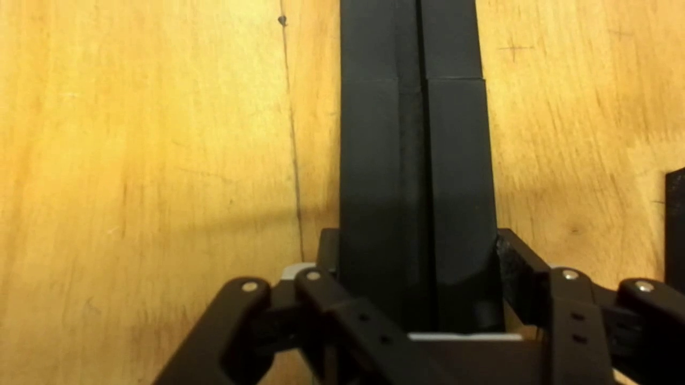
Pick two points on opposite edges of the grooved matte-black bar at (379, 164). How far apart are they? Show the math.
Real size ≈ 3.7 cm
Endpoints: (340, 167), (424, 162)
Size in pixels = √((424 - 340)² + (167 - 162)²) = 84 px
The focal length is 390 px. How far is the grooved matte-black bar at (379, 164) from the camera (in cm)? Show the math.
Distance from the camera = focal length · real size / size in pixels = 390 · 3.7 / 84 = 17.2 cm
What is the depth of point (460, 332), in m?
0.153
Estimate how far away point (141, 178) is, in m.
0.178
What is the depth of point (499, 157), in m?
0.181
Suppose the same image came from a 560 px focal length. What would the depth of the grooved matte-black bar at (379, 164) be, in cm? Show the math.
Distance from the camera = focal length · real size / size in pixels = 560 · 3.7 / 84 = 24.7 cm
